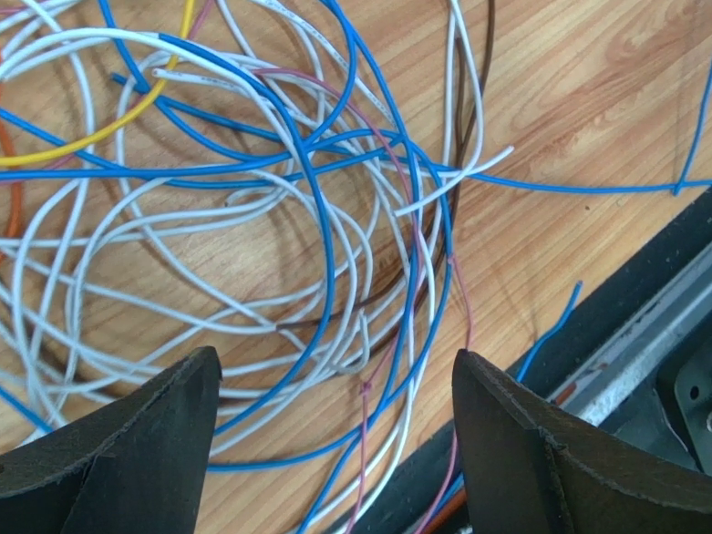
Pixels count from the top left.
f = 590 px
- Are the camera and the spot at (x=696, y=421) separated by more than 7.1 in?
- Yes.
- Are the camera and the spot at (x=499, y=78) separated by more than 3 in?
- Yes.
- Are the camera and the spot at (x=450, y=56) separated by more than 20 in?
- No.
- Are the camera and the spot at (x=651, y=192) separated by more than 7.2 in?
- Yes.
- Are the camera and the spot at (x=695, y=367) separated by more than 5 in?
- Yes.
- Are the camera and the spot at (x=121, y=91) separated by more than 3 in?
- Yes.
